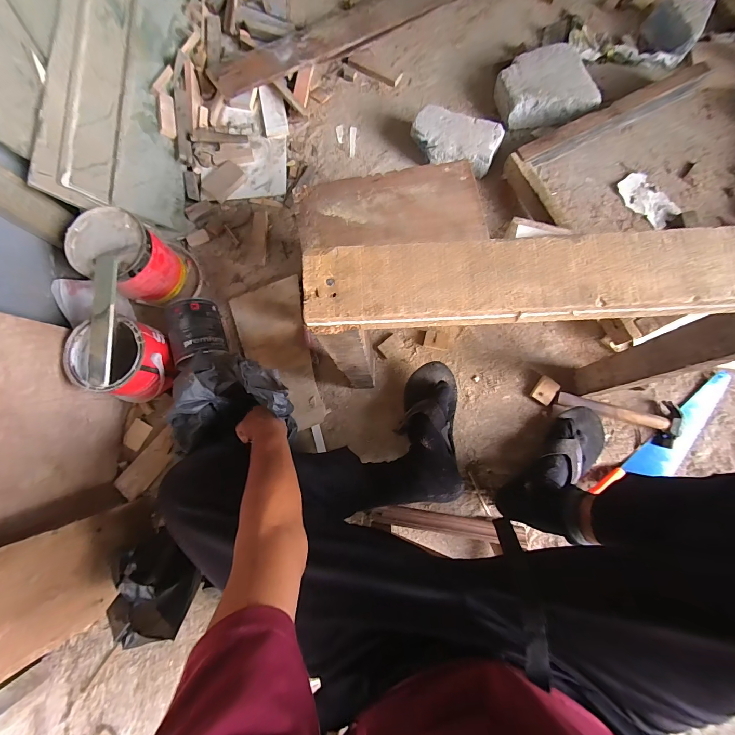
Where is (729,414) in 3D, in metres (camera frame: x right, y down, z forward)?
(0.773, 0.100, 0.705)

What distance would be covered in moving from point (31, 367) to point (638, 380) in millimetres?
1033

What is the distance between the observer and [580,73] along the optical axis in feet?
2.555

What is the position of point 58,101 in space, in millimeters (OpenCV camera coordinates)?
(-619, -534, 662)

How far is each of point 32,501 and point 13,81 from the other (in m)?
0.778

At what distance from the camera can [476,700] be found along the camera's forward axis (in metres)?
0.311

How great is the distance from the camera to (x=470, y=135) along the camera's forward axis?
0.768 meters

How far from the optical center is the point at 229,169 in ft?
2.755

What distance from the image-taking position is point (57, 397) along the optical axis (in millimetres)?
611

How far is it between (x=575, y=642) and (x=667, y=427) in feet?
1.752

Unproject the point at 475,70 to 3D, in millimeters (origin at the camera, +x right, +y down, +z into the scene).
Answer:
(294, -804, 896)

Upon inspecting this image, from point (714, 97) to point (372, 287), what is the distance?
1.228m

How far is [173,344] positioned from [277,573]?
55.8 centimetres

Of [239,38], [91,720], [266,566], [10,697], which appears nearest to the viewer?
[266,566]

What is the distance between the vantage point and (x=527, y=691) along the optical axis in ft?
0.935

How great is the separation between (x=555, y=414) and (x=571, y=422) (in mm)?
32

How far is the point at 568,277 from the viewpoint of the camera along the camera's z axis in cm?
23.0

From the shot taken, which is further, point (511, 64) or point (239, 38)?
point (239, 38)

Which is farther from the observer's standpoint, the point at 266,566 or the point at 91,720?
the point at 91,720

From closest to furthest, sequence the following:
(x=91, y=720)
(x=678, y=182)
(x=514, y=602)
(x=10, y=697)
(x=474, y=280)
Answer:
(x=474, y=280), (x=514, y=602), (x=10, y=697), (x=91, y=720), (x=678, y=182)

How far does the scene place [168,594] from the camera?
58.2 cm

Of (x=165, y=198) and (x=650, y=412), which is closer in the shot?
(x=650, y=412)

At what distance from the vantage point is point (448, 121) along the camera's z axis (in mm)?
771
